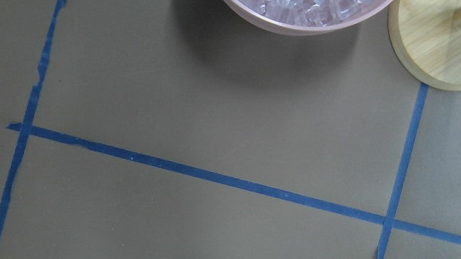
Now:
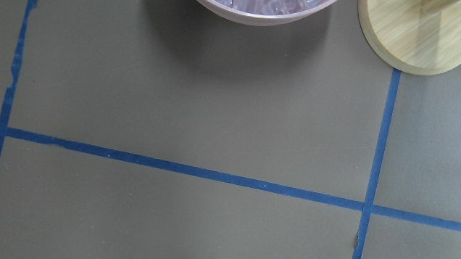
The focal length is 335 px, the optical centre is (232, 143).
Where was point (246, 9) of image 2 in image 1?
[279, 19]
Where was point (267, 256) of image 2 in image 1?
out of view
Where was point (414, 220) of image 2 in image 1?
[435, 237]
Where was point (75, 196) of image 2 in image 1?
[96, 198]
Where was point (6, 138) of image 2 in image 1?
[30, 136]
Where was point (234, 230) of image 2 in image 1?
[254, 238]
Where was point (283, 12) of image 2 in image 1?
[315, 23]
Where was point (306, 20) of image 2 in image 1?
[335, 30]
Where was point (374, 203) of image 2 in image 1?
[395, 217]
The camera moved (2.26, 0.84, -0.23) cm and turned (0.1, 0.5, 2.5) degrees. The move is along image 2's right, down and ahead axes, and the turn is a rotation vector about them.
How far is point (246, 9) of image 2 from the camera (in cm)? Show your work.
In image 1: (279, 19)
Lens distortion: small
With the camera's turn undone = (279, 19) rotated by (-0.1, -0.5, -2.5) degrees = (271, 18)
Disparity in x = 271 - 246 = 25 px
Pixels from centre = 271 - 232 = 39 px
Depth = (focal length * move right - pixels from centre * move ahead) / disparity = (335 * 2.26 - 39 * (-0.23)) / 25 = (757.1 - (-8.97)) / 25 = 766.07 / 25 = 30.6 cm
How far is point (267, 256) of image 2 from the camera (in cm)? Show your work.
In image 1: out of view, so can't triangulate
Estimated depth: about 36.7 cm
